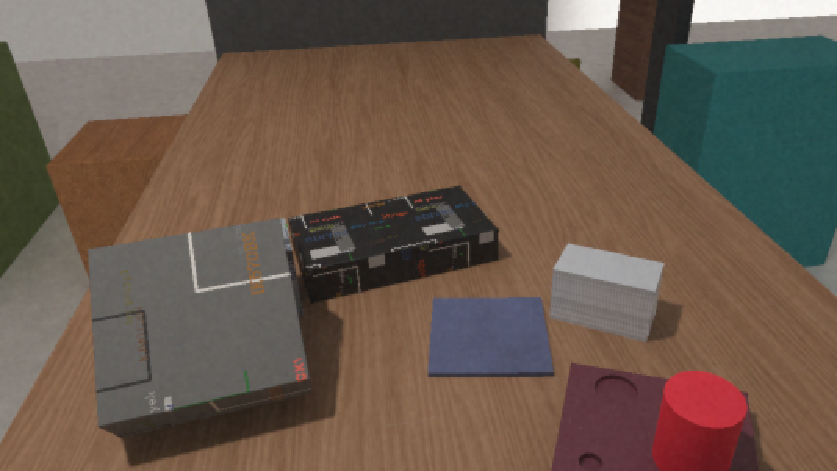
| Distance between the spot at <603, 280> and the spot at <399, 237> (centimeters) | 16.9 cm |
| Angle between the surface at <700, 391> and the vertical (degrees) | 90 deg |
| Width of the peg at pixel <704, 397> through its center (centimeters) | 3.9 cm |
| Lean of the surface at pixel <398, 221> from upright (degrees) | 90 deg |
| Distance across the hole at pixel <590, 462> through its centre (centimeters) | 1.2 cm |
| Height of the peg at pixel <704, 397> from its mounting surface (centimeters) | 4.4 cm |
